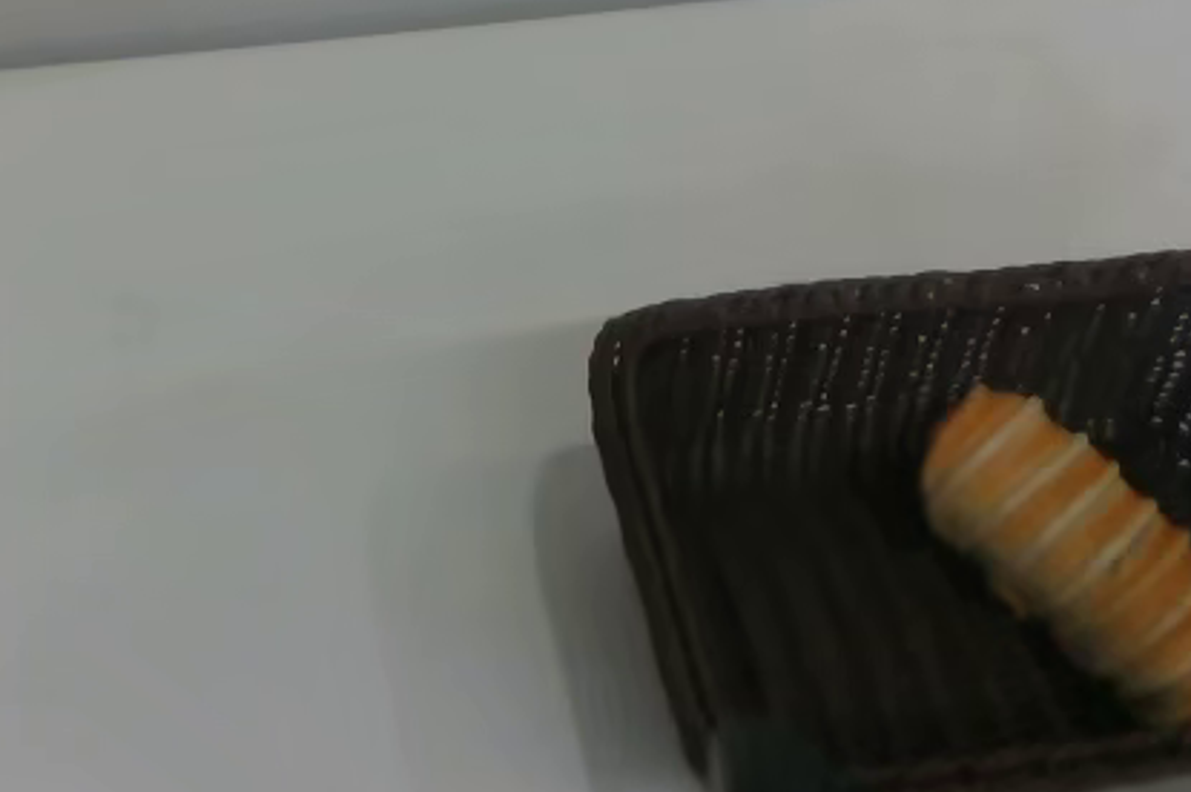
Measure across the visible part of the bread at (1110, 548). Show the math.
Real size ≈ 6.0 cm
Edge pixels: (1043, 620), (1155, 501)
Size in pixels = √((1155 − 1043)² + (620 − 501)²) = 163 px
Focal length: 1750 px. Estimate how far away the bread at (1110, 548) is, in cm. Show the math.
Depth = focal length × real size ÷ size in pixels = 1750 × 6.0 ÷ 163 = 64.4 cm
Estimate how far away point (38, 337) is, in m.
0.73
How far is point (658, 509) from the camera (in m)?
0.58
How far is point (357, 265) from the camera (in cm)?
76.4
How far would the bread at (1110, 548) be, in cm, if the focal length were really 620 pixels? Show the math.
Depth = focal length × real size ÷ size in pixels = 620 × 6.0 ÷ 163 = 22.8 cm
